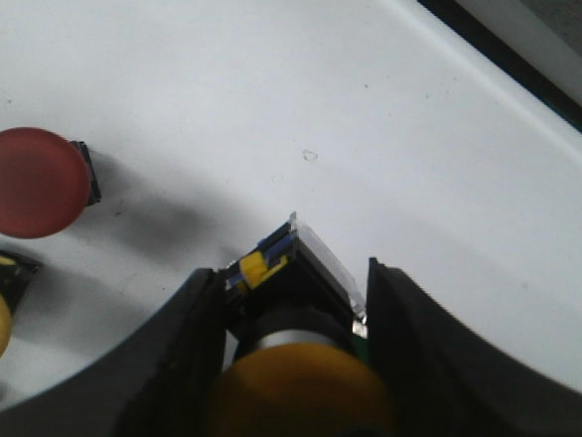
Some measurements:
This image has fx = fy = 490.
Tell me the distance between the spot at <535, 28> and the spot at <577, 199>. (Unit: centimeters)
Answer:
They're about 13.8 cm apart.
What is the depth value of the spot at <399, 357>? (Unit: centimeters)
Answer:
10.4 cm, roughly.
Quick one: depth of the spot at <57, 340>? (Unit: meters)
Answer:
That's 0.242 m.
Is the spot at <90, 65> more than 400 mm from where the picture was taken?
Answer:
no
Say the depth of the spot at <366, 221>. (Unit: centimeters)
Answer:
I'd estimate 29.1 cm.
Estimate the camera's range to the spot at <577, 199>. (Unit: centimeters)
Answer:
The camera is 34.4 cm from the spot at <577, 199>.
